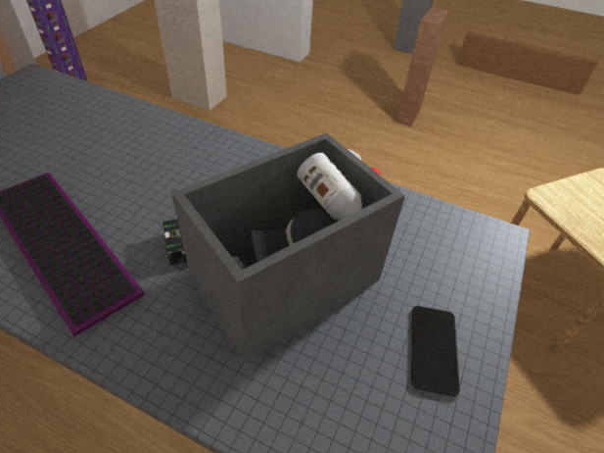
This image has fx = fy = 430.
What's the depth of the spot at 163,210 in this frame? Measure in cm. Number only.
=> 93.6
distance camera the phone @ 434,351
Measure in cm. Number only.
=> 72.9
Using depth, how far is the keyboard @ 65,252 from the box @ 262,244? Measure in cm. Number only.
=> 41.9
What's the distance to the keyboard @ 65,252 from the camera position? Measure in cm. Number only.
=> 82.1
Who's farther from the camera here, the bottle @ 329,186 or the spot at 592,374?
=> spot at 592,374
Can you tell how far the box @ 262,244 is from the camera? Measure in cm. Number only.
=> 67.3
Is the spot at 148,377 nearer the camera than the spot at 59,170, or is it the reverse?
=> spot at 148,377
